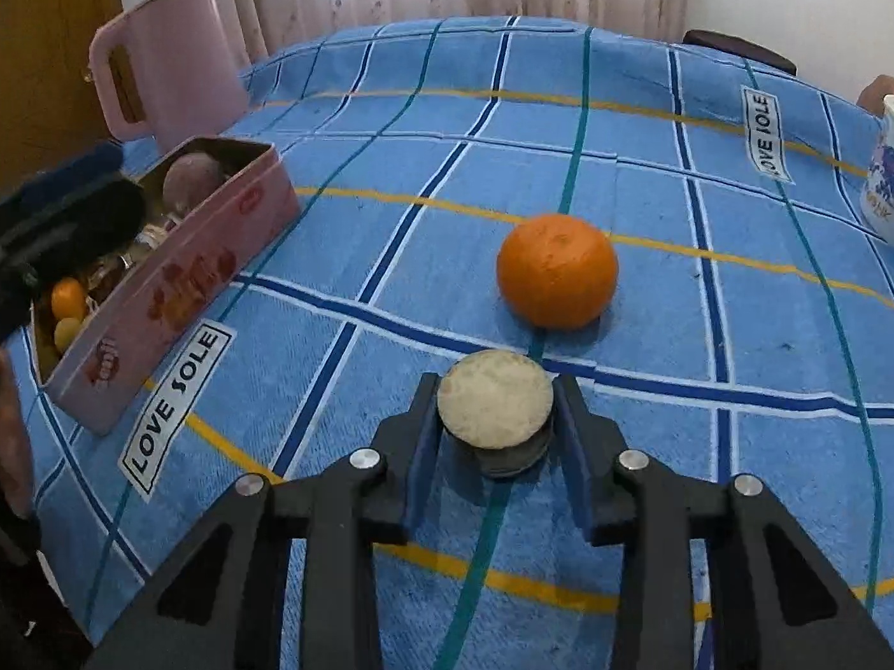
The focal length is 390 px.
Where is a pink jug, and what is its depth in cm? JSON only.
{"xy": [191, 90], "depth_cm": 31.2}
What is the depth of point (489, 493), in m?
0.113
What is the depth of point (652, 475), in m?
0.069
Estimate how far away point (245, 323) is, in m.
0.163
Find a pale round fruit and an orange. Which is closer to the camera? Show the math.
Pale round fruit: at (495, 397), depth: about 10.4 cm
Orange: at (555, 263), depth: about 13.8 cm
Depths: 10.4 < 13.8
Answer: pale round fruit
